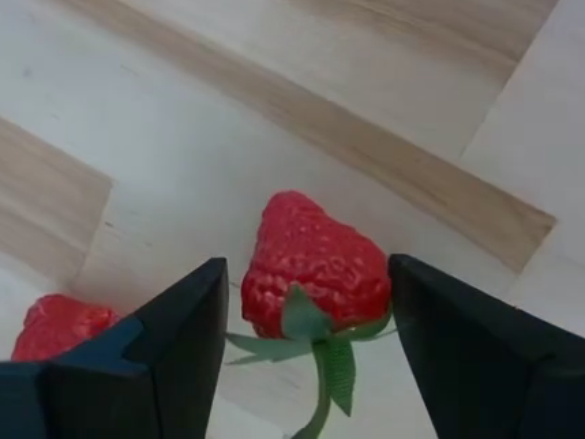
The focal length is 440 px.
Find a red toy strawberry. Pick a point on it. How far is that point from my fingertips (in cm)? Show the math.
Where the fingertips would meet: at (307, 275), depth ≈ 11.0 cm
Red toy strawberry: at (318, 286), depth ≈ 8.7 cm
Ahead = object depth - fingertip depth = 8.7 - 11.0 = -2.3 cm
Right of the fingertips ≈ 0.0 cm
Down from the fingertips ≈ -0.2 cm
Distance = √(ahead² + right² + down²) = √((-2.3)² + 0.0² + (-0.2)²) = 2.3 cm
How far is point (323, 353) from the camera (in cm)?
9.2
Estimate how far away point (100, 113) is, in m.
0.110
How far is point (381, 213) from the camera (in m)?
0.102
